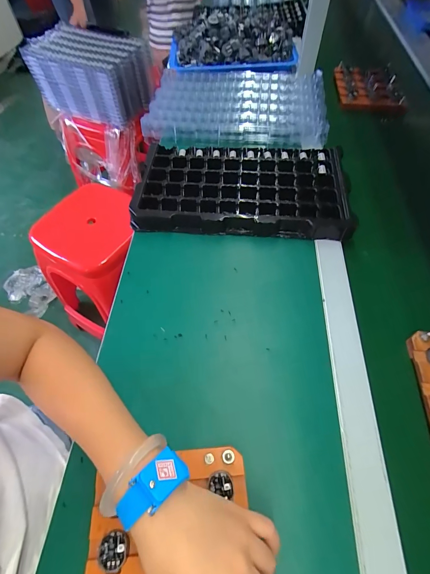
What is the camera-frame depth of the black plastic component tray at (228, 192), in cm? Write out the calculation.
Opposite edges: (129, 203), (352, 214)
Actual size across the line of sight ≈ 39.2 cm
Size in the image = √((352 - 129)² + (214 - 203)²) = 223 px
Focal length ≈ 300 px
Distance = focal length × actual size / size in the image = 300 × 39.2 / 223 = 52.7 cm
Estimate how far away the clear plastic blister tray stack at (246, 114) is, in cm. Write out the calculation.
Opposite edges: (142, 117), (326, 116)
Actual size across the line of sight ≈ 40.5 cm
Size in the image = √((326 - 142)² + (117 - 116)²) = 184 px
Distance = focal length × actual size / size in the image = 300 × 40.5 / 184 = 66.0 cm
